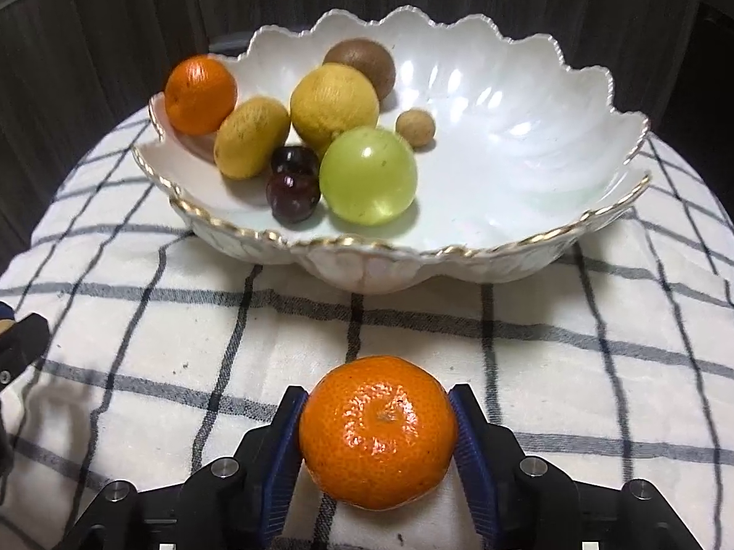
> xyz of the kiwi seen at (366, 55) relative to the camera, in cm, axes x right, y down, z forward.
(-0.8, -16.9, 23.2)
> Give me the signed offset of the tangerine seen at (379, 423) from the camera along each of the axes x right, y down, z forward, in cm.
(0.1, 3.2, 9.1)
